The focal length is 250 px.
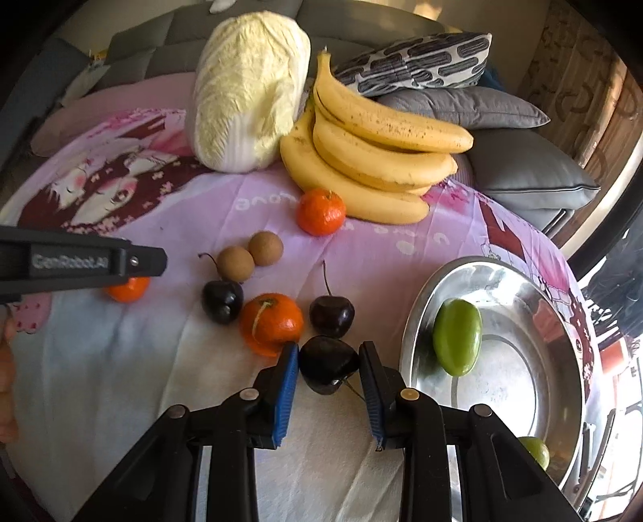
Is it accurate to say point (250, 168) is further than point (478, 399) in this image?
Yes

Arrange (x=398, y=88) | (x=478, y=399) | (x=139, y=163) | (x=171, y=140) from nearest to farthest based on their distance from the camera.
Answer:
(x=478, y=399) < (x=139, y=163) < (x=171, y=140) < (x=398, y=88)

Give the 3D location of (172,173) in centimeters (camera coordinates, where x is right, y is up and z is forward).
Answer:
(-17.0, 12.1, 21.5)

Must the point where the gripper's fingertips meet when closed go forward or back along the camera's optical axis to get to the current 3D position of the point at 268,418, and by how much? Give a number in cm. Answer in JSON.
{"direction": "back", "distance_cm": 5.7}

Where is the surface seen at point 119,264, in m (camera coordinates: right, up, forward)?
(-0.079, 0.007, 0.070)

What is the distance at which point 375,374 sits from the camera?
9.2cm

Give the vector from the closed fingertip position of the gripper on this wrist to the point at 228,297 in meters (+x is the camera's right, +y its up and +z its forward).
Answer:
(-0.060, 0.028, 0.010)

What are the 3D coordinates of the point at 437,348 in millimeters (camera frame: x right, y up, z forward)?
(74, -43, 148)

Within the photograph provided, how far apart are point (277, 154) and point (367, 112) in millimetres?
103

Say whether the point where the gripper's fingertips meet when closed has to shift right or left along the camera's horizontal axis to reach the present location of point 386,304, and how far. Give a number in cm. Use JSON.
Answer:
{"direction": "right", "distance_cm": 4.3}

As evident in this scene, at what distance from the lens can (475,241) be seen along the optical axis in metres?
0.256

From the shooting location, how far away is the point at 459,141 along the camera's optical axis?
0.199 metres

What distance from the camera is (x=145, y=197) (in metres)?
0.189

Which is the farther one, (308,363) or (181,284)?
(181,284)

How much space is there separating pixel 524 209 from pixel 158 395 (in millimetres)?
602

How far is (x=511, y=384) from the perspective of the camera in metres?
0.159

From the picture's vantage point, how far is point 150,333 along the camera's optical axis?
0.127m

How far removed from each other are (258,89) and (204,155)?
0.094m

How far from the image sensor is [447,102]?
371 mm

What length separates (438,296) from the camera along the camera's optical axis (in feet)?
0.525

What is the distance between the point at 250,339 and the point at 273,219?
112 millimetres

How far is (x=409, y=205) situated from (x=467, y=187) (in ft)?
0.730

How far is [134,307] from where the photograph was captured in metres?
0.133

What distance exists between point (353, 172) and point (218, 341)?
17.5 centimetres

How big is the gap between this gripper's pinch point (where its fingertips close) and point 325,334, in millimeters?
20

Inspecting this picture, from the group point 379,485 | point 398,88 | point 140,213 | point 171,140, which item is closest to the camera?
point 379,485
